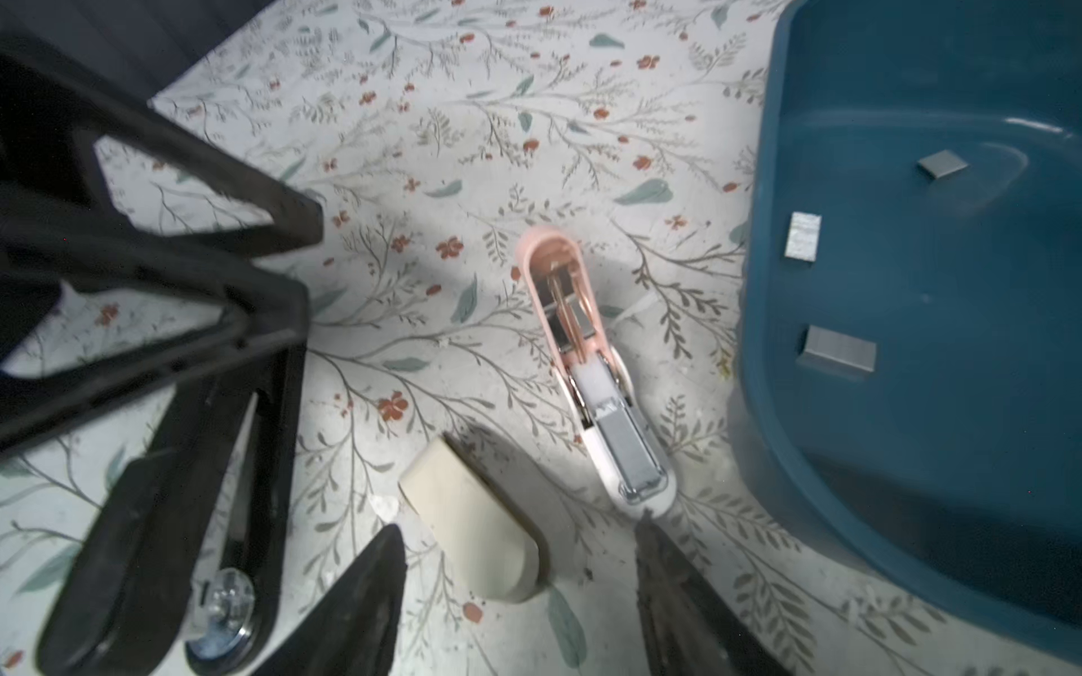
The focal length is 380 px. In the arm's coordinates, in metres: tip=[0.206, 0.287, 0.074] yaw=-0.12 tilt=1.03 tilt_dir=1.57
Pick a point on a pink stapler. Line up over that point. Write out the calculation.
Pink stapler: pixel (633, 466)
Where the gripper would land: (534, 551)
Gap right in the image ~ 0.036 m
Gap up in the image ~ 0.028 m
Image right, in the arm's axes = (cos(yaw), sin(yaw)) = (cos(-0.12), sin(-0.12)) = (0.993, -0.120)
Image up, in the arm's axes = (-sin(yaw), cos(yaw)) = (0.120, 0.993)
Move = gap right * image right + gap up * image up = 0.036 * (0.993, -0.120) + 0.028 * (0.120, 0.993) = (0.039, 0.023) m
Goal = tip + move = (0.206, 0.287) + (0.039, 0.023) = (0.245, 0.310) m
Distance to move = sqrt(0.039**2 + 0.023**2) = 0.045 m
Lined up before moving (within 0.02 m)? 0.045 >= 0.02, so no
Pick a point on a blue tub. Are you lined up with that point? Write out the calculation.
Blue tub: pixel (914, 468)
Where the gripper would land: (534, 551)
Gap right in the image ~ 0.135 m
Gap up in the image ~ 0.023 m
Image right, in the arm's axes = (cos(yaw), sin(yaw)) = (cos(-0.12), sin(-0.12)) = (0.993, -0.120)
Image up, in the arm's axes = (-sin(yaw), cos(yaw)) = (0.120, 0.993)
Move = gap right * image right + gap up * image up = 0.135 * (0.993, -0.120) + 0.023 * (0.120, 0.993) = (0.137, 0.007) m
Goal = tip + move = (0.206, 0.287) + (0.137, 0.007) = (0.343, 0.294) m
Distance to move = sqrt(0.137**2 + 0.007**2) = 0.137 m
Lined up (within 0.02 m)? 0.137 >= 0.02, so no
